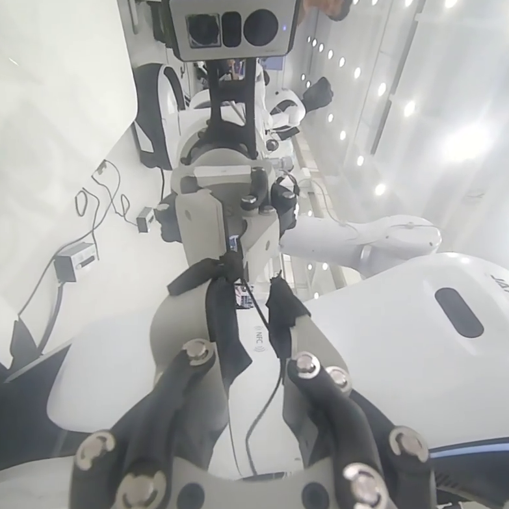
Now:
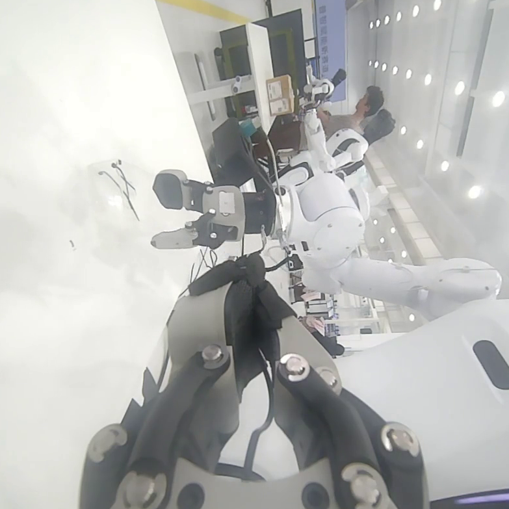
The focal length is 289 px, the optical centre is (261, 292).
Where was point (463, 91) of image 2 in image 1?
[383, 93]
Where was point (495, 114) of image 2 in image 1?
[405, 123]
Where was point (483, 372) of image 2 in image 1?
[447, 320]
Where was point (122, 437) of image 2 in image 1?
on the gripper
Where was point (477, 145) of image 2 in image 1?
[388, 147]
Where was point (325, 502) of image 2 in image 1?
on the gripper
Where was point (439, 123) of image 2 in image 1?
[360, 119]
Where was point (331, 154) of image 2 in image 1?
[270, 111]
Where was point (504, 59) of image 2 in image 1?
[419, 72]
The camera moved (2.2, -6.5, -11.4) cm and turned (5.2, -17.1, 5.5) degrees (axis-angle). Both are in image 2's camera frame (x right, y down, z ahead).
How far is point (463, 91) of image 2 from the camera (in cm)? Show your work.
Same point in image 1: (383, 93)
Lens distortion: small
Without the rotation = (383, 93) rotated by (-5.2, 17.1, -5.5) degrees = (467, 83)
Shift in y = 83 - 91 = -8 px, too small to triangulate
Depth ≈ 464.3 cm
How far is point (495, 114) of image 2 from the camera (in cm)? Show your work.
Same point in image 1: (405, 123)
Lens distortion: small
Without the rotation = (405, 123) rotated by (-5.2, 17.1, -5.5) degrees = (502, 106)
Shift in y = 106 - 114 = -8 px, too small to triangulate
Depth ≈ 423.8 cm
